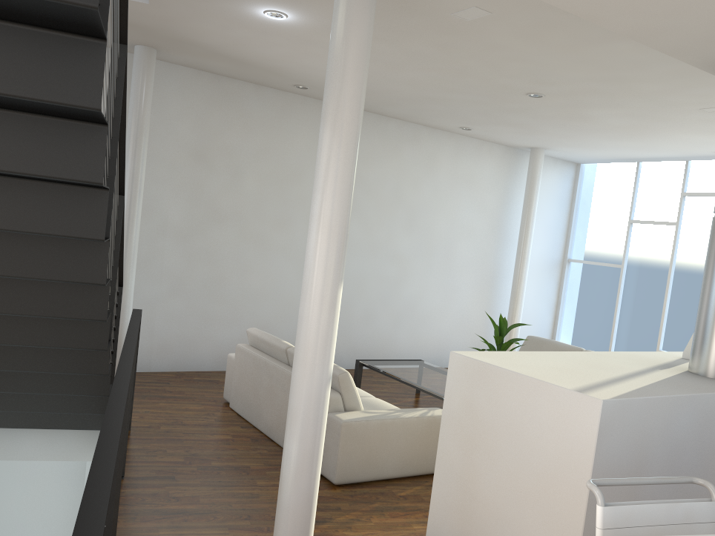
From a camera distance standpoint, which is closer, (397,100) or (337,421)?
(337,421)

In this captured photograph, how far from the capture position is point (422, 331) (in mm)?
6679

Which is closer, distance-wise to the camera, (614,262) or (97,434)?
(97,434)

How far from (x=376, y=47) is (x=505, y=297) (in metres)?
3.99

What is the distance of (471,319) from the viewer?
703cm

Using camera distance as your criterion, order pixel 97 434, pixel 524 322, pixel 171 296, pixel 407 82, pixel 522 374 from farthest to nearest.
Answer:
1. pixel 524 322
2. pixel 171 296
3. pixel 407 82
4. pixel 97 434
5. pixel 522 374

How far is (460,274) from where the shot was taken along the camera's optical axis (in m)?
6.88

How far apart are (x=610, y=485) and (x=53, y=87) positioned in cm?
162

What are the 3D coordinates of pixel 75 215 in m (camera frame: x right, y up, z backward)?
(-0.86, 0.16, -2.02)

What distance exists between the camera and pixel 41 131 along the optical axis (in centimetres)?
176

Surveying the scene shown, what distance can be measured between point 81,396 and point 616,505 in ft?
9.28

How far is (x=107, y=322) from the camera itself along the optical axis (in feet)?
9.09

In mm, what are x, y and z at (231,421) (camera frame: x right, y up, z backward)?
(-808, -981, -4182)

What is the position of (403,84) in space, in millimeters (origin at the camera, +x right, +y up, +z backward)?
(332, 1338, -4819)

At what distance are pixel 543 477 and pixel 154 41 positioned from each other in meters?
3.75

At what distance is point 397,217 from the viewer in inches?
251

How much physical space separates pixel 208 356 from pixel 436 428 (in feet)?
8.28

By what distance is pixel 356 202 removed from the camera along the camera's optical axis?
20.0 feet

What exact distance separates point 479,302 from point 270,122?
300 centimetres

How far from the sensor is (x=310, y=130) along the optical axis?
576 cm

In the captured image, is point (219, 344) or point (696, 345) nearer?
point (696, 345)

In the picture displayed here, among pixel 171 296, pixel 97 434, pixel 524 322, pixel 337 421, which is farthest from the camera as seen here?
pixel 524 322

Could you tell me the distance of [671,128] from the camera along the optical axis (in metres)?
5.19
